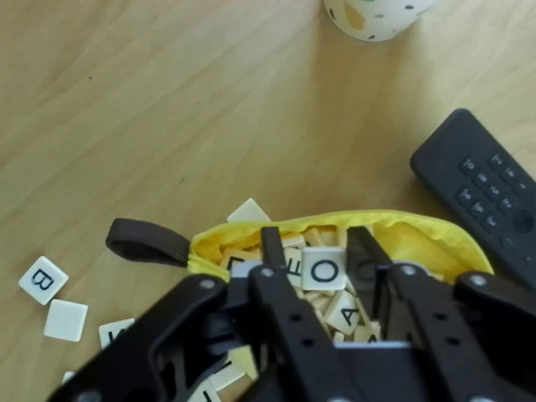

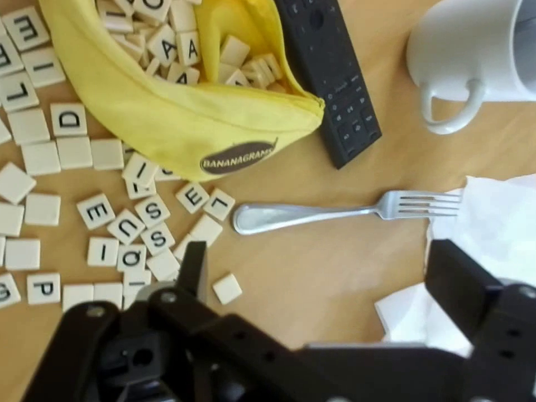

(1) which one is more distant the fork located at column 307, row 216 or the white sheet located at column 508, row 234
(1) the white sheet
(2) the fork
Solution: 1
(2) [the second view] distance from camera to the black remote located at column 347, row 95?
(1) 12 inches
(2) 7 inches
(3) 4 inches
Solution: 1
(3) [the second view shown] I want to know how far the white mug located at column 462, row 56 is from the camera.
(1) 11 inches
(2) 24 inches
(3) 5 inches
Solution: 1
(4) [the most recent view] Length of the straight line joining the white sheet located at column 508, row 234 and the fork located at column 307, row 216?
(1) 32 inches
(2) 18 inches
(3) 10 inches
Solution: 3
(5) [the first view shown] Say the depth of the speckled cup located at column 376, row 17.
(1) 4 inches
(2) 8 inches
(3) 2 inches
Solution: 2
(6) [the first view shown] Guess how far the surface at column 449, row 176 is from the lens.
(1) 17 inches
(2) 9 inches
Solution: 2
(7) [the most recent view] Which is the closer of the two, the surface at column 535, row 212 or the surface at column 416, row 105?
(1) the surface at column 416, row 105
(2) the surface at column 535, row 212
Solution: 1
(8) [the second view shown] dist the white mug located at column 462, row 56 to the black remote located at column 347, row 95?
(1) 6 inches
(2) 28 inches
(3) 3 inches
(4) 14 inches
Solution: 3
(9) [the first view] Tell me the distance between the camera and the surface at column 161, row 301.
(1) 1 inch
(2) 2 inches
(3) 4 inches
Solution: 3
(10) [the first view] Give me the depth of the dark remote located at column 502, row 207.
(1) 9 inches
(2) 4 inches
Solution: 1
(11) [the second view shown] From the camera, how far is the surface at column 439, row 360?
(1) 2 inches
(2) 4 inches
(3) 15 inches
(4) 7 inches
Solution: 2
